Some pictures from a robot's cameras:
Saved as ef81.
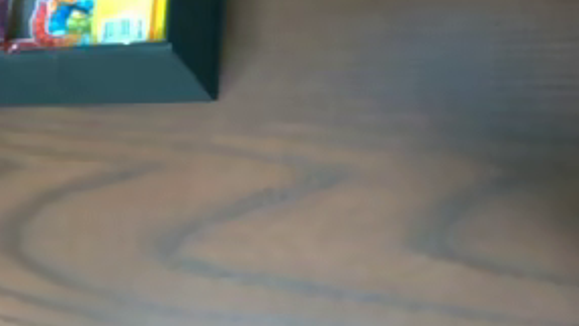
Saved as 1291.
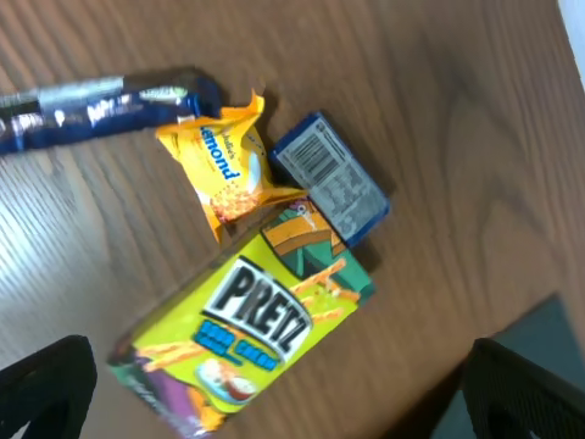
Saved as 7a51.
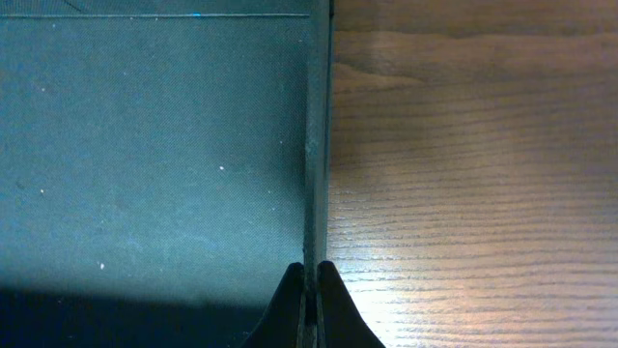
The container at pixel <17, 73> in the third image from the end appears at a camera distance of 0.343m.
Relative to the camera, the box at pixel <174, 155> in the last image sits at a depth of 0.155m.
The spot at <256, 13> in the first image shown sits 0.382m from the camera.
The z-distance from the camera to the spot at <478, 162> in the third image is 0.146m.
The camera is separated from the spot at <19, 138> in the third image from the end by 0.385m.
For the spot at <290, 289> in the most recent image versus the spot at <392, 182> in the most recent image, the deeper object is the spot at <392, 182> in the most recent image.
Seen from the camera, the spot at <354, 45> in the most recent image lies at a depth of 0.148m.
